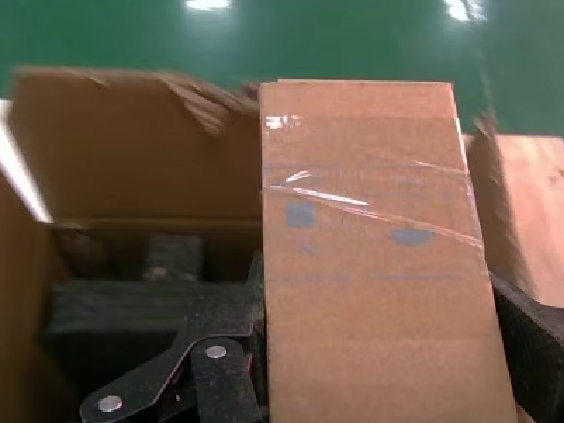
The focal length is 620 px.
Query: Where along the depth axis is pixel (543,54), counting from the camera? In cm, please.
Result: Approximately 163.4 centimeters.
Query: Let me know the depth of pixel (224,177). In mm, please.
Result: Approximately 453 millimeters.
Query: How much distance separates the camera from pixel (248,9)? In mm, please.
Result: Approximately 1603 millimeters.
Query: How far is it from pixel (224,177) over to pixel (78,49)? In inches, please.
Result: Approximately 46.7 inches.
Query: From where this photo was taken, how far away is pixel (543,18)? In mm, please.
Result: Approximately 1685 millimeters.
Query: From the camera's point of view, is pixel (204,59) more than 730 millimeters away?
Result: Yes.
